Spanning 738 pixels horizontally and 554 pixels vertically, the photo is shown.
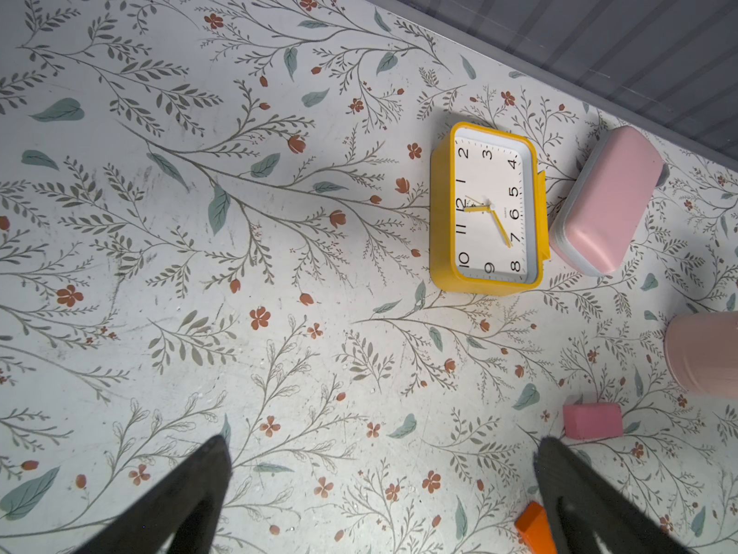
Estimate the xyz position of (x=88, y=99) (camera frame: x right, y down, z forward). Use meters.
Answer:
(-0.219, -0.130, 0.255)

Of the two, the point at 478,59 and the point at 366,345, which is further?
the point at 478,59

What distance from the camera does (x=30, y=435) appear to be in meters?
0.214

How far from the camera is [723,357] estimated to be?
297mm

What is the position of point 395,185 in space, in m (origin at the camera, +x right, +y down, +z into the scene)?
(0.027, -0.084, 0.304)

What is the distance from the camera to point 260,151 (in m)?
0.279

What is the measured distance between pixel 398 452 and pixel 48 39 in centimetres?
41.6

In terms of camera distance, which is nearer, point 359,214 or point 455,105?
point 359,214

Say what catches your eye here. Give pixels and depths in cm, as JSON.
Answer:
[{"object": "pink block", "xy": [592, 421], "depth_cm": 29.3}]

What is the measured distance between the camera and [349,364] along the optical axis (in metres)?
0.266

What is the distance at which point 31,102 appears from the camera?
0.246m

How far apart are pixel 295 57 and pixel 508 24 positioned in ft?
0.866

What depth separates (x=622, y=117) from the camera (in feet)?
1.332

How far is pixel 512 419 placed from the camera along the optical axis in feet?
0.957

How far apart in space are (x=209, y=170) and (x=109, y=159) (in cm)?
6.9

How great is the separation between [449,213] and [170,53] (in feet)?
0.892

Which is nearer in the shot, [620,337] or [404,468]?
[404,468]

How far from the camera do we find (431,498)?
0.863ft
